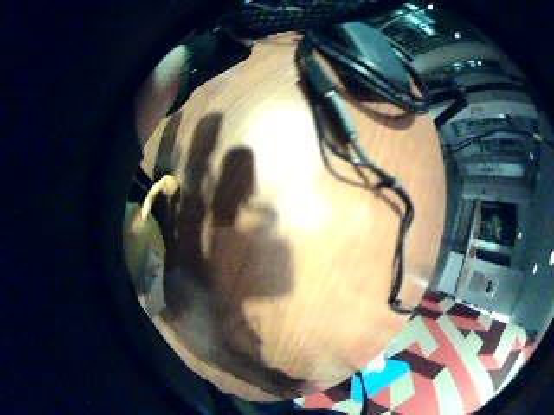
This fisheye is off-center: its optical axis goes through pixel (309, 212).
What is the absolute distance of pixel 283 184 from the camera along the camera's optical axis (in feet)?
0.25

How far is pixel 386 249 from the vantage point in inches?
4.30

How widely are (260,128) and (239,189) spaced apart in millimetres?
38

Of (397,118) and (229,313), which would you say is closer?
(229,313)

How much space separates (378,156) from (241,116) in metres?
0.10

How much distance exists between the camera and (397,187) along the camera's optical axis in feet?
0.27

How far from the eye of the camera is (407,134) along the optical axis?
0.347ft

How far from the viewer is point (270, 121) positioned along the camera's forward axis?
0.07 meters

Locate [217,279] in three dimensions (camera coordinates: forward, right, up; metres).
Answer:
(0.067, -0.060, -0.043)

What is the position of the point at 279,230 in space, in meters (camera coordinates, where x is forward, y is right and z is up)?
(0.077, -0.018, -0.011)

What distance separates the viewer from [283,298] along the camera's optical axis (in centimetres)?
8.2

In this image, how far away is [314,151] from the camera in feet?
0.26

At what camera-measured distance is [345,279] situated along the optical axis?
9.7cm

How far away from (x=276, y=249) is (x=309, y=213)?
31mm

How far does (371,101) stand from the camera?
0.08m

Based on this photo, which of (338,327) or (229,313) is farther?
(338,327)

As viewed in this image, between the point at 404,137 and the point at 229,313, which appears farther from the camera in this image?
the point at 404,137

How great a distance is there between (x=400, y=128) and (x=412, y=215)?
0.292ft

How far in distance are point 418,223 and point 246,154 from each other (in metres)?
0.18

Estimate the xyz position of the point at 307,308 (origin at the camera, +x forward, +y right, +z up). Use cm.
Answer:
(8.9, -0.2, -7.7)

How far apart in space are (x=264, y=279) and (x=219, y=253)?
33mm
